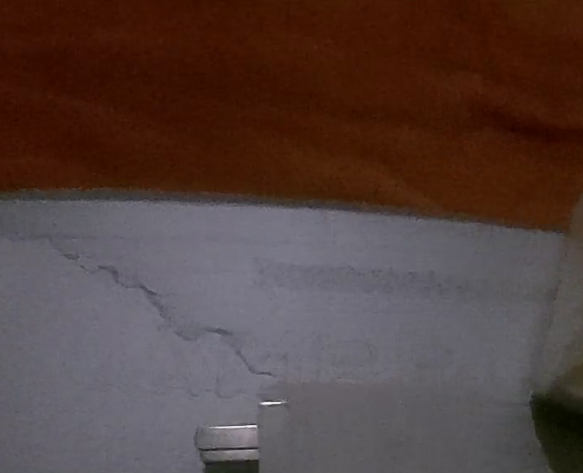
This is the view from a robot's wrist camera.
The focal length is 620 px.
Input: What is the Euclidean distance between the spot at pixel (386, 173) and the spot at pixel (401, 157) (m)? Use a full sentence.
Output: The spot at pixel (386, 173) and the spot at pixel (401, 157) are 0.013 meters apart.
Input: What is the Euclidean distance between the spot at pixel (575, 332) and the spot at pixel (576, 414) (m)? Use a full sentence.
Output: The spot at pixel (575, 332) and the spot at pixel (576, 414) are 0.028 meters apart.
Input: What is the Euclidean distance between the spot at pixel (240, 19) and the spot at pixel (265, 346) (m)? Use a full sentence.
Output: The spot at pixel (240, 19) and the spot at pixel (265, 346) are 0.206 meters apart.
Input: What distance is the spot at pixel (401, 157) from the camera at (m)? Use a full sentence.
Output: Looking through the camera, the spot at pixel (401, 157) is about 0.274 meters away.
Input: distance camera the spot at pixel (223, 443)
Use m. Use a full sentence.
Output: Seen from the camera, the spot at pixel (223, 443) lies at a depth of 0.169 meters.
